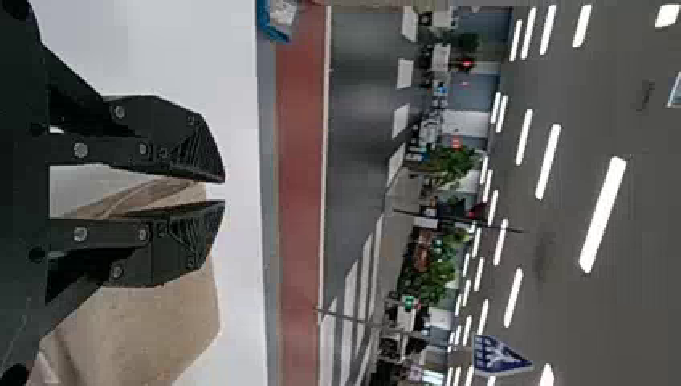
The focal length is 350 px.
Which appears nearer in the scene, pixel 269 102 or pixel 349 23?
pixel 269 102

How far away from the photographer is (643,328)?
266.5cm

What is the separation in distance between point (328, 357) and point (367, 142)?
112.44 inches

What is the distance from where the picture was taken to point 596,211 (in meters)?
3.638

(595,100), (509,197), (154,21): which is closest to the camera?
(154,21)

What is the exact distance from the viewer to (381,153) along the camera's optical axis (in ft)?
19.280

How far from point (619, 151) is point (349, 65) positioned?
285.7 cm

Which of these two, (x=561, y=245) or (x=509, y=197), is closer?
(x=561, y=245)

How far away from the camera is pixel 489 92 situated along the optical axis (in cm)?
1274.0

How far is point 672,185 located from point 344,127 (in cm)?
279.1

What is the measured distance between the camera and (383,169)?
6.189 meters

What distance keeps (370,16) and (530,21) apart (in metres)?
7.008

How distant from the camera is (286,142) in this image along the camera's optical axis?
2.563 m

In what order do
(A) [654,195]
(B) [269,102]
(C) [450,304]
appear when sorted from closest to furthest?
(B) [269,102], (A) [654,195], (C) [450,304]

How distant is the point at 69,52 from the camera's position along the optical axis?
247mm

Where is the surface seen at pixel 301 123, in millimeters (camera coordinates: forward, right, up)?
(2740, -311, 538)

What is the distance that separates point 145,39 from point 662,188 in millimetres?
3587

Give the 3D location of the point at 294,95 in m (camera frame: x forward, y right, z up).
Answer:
(2.561, -0.338, 0.705)

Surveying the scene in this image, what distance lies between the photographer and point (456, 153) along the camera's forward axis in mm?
9322

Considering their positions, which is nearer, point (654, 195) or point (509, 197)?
point (654, 195)

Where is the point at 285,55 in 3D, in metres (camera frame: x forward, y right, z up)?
(2.324, -0.372, 0.911)

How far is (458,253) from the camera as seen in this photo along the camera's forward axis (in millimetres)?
12205

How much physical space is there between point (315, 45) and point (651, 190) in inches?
116.87
